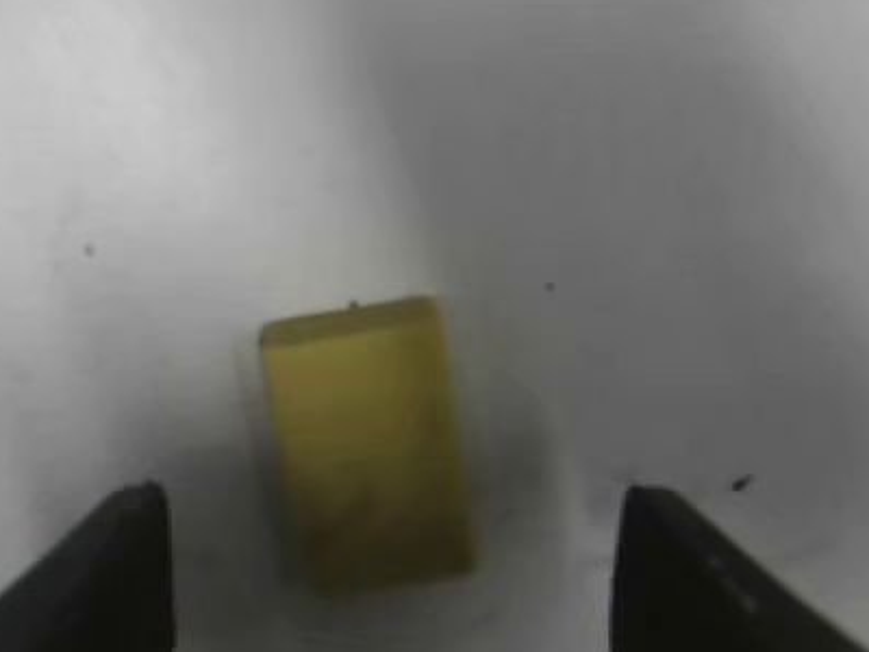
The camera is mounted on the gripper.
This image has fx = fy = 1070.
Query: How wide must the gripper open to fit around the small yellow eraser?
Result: About 0.9 inches
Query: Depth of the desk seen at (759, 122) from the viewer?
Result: About 5.5 inches
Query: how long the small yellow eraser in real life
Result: About 1.4 inches
